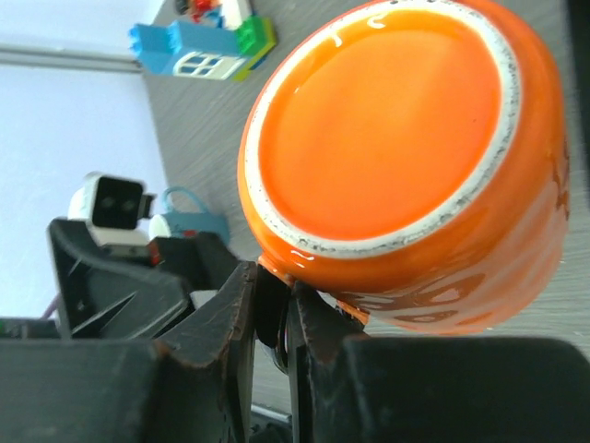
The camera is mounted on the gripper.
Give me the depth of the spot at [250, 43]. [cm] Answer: 45.4 centimetres
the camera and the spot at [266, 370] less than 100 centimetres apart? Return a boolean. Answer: True
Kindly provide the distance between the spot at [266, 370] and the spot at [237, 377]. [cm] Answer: 56.9 centimetres
